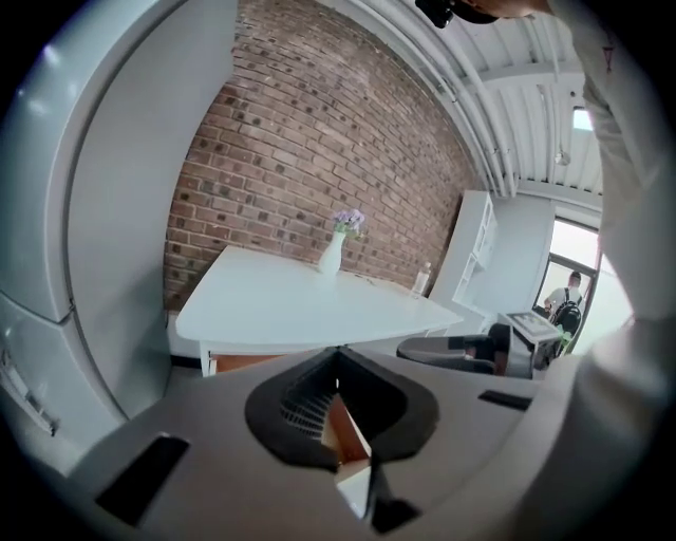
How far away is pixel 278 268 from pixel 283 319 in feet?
1.077

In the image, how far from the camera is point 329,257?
71.9 cm

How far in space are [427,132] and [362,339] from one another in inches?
61.92

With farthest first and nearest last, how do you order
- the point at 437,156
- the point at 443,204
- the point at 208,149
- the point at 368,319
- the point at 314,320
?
the point at 443,204, the point at 437,156, the point at 208,149, the point at 368,319, the point at 314,320

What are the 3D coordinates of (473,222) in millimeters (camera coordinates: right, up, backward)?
(1345, 481, -1279)

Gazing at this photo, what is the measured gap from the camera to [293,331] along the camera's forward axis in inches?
10.41

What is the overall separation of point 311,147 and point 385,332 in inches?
33.38

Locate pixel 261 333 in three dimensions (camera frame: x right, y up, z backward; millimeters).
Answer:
(-121, -99, -228)

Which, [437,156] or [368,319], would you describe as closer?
[368,319]

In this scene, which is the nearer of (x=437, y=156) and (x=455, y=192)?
(x=437, y=156)

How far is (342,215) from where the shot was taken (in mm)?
680

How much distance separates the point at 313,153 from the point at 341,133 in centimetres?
21.3

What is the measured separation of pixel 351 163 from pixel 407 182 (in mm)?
483

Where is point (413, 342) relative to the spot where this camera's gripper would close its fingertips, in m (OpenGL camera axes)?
(0.077, -0.029, -0.053)

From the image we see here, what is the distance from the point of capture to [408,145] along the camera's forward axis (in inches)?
36.14

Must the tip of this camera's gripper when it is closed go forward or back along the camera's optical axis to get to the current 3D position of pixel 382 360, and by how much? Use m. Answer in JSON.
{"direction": "back", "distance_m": 0.030}

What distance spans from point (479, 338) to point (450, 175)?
1.795 meters

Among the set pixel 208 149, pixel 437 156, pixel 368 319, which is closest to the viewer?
pixel 368 319

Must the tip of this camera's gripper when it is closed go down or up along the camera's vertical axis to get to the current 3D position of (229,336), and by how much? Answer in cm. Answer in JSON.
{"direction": "down", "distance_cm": 4.0}

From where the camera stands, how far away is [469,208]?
132.4 centimetres

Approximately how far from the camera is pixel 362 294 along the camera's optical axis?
636 millimetres

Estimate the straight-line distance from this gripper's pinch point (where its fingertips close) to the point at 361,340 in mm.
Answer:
240

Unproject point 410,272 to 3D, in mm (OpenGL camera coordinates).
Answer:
(637, -12, -1349)

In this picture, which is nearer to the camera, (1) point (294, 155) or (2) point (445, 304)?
(1) point (294, 155)

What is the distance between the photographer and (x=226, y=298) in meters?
0.275

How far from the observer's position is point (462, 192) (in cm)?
144.6

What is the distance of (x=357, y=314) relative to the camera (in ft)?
1.414
